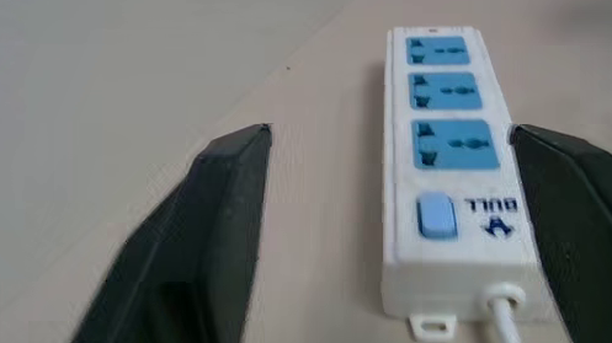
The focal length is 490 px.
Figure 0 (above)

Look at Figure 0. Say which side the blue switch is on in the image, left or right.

Right.

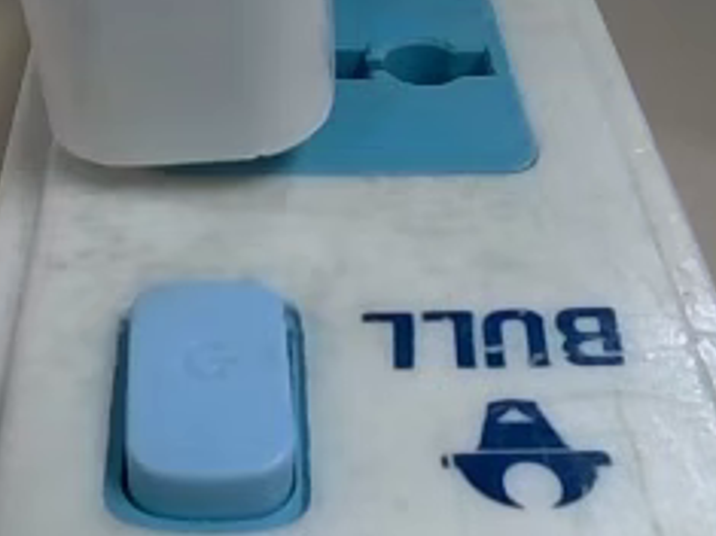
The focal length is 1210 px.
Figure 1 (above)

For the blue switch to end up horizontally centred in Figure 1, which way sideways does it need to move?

Right.

